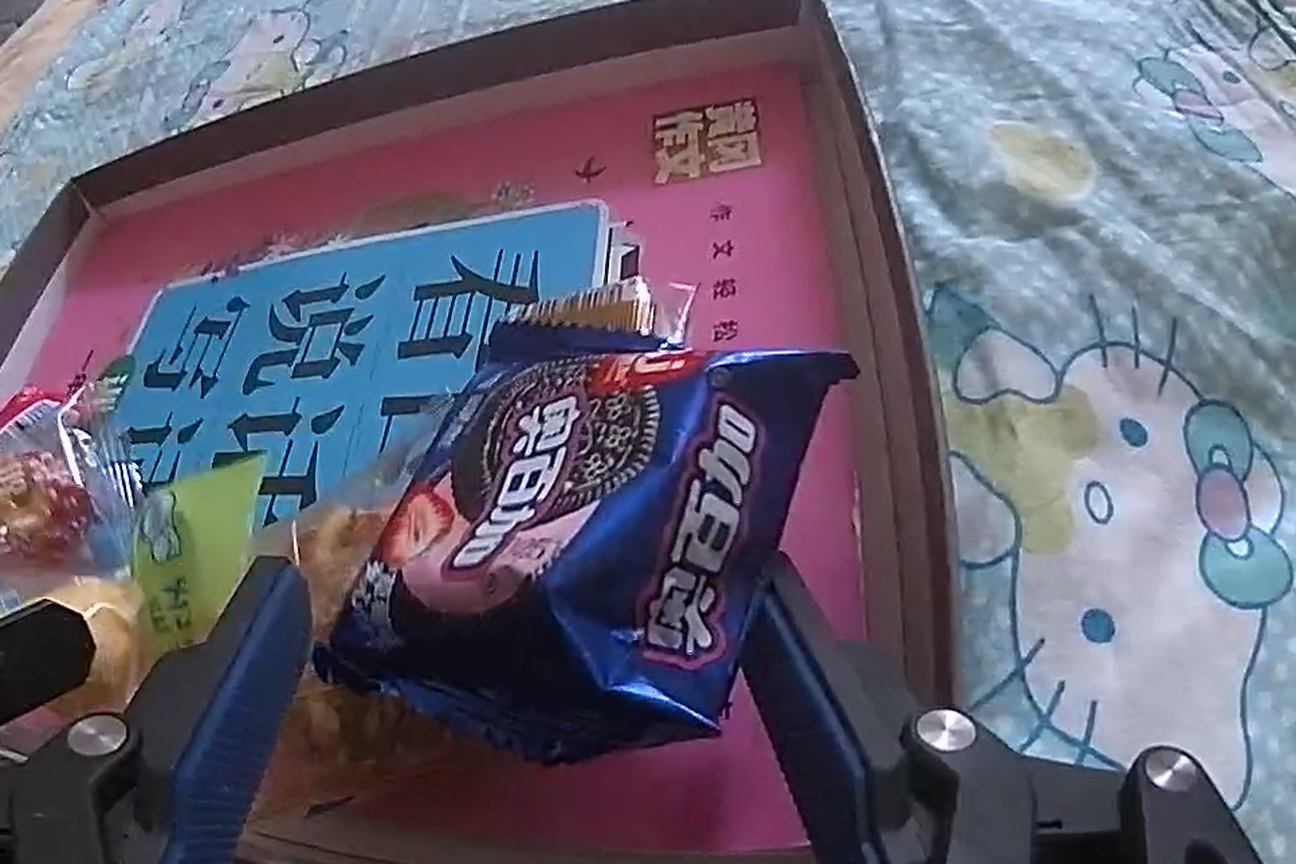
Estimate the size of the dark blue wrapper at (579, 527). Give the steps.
Physical span ≈ 5.9 cm
Opposite edges: (497, 743), (650, 342)
Span in the image = √((650 - 497)² + (743 - 342)²) = 429 px
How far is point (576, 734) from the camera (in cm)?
9.5
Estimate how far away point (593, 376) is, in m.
0.116
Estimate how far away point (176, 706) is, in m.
0.078
